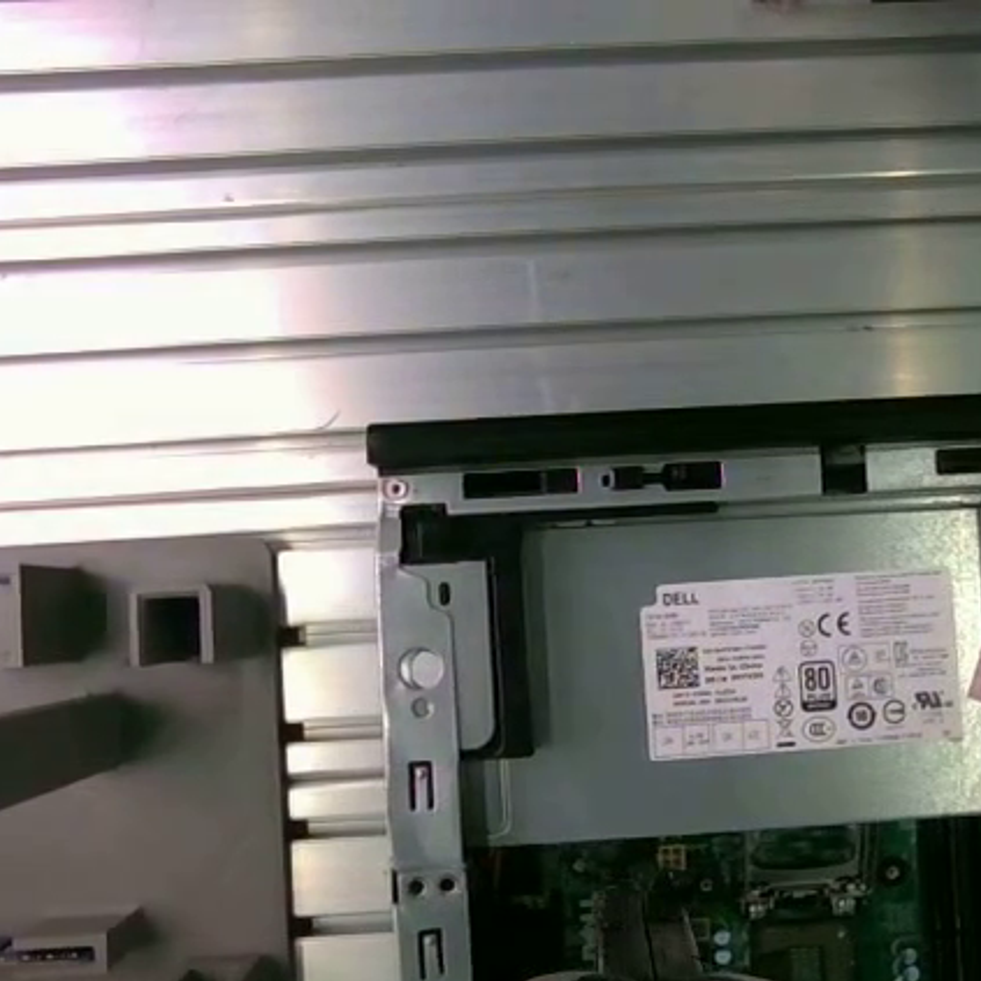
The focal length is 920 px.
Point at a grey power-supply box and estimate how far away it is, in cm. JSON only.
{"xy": [775, 673], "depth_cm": 22.5}
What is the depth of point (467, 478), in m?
0.215
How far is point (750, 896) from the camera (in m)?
0.359
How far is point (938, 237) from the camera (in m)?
0.392
